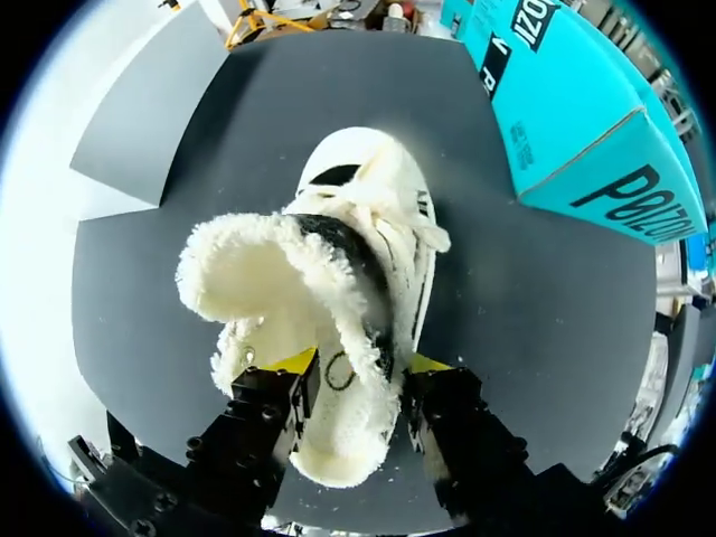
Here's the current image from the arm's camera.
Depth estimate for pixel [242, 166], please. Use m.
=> 0.20 m
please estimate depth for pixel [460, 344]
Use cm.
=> 17 cm
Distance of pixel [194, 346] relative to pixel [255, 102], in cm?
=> 27 cm
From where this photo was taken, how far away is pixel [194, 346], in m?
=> 0.18 m
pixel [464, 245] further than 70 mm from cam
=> yes
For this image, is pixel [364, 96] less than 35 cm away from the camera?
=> yes
